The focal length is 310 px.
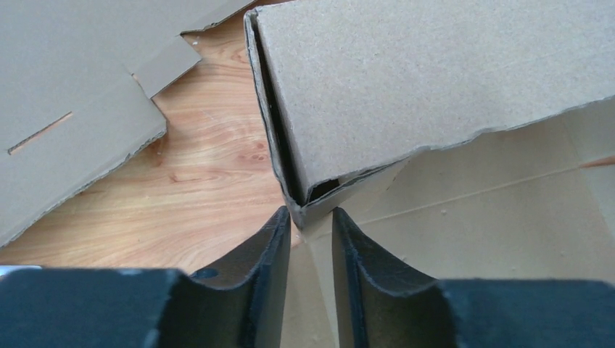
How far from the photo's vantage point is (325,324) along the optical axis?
23.9 cm

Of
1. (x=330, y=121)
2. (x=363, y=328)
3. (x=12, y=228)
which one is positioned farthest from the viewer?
(x=12, y=228)

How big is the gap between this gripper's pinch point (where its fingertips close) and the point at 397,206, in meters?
0.135

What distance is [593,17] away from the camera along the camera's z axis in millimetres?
102

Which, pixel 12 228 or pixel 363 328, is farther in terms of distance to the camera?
pixel 12 228

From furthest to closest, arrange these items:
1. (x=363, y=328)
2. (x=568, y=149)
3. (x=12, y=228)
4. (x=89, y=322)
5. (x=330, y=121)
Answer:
(x=568, y=149) > (x=12, y=228) > (x=330, y=121) > (x=363, y=328) > (x=89, y=322)

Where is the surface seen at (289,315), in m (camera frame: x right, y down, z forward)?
(-0.018, 0.106, 0.240)

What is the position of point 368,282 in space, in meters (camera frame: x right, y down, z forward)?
(0.012, 0.023, 0.067)

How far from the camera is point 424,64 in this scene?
0.095 metres

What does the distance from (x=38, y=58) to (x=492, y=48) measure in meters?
0.369

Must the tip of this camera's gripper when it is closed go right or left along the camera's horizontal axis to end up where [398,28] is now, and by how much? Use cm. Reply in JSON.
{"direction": "right", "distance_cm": 2.8}

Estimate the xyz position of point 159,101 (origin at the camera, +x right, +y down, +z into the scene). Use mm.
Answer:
(-138, -69, 281)

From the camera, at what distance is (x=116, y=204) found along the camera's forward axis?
0.257 metres

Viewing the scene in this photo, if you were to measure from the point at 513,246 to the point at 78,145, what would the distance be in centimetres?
37.8

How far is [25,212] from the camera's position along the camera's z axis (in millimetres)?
250

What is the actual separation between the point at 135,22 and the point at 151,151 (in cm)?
13.4

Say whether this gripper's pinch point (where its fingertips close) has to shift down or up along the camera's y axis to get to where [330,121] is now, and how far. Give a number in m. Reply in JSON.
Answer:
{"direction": "up", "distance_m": 0.033}

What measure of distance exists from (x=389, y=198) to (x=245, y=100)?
155 millimetres

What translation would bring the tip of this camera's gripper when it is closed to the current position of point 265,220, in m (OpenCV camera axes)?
(-0.037, 0.018, 0.109)

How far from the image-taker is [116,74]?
0.933 feet

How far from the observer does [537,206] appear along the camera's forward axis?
26.7 centimetres

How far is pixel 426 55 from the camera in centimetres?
9.5

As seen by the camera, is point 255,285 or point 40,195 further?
point 40,195

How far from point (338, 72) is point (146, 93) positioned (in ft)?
0.739

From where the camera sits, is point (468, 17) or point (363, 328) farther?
point (468, 17)

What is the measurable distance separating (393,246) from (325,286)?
64 mm

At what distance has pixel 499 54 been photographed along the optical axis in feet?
0.316
